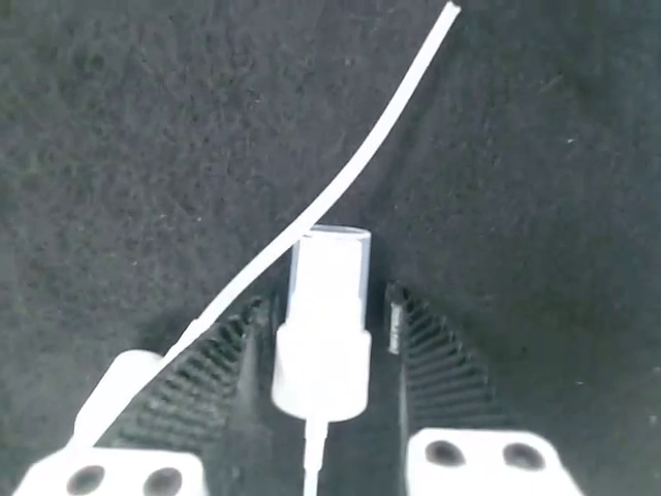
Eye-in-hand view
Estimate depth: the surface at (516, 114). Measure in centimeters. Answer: Roughly 10.7 cm from the viewpoint.
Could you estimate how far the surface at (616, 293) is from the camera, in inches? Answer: Roughly 4.7 in.
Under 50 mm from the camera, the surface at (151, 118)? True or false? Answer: false
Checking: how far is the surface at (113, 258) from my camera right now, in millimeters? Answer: It's 104 mm away.
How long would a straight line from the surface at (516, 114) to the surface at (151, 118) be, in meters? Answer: The distance is about 0.081 m.
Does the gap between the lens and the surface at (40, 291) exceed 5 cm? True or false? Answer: true
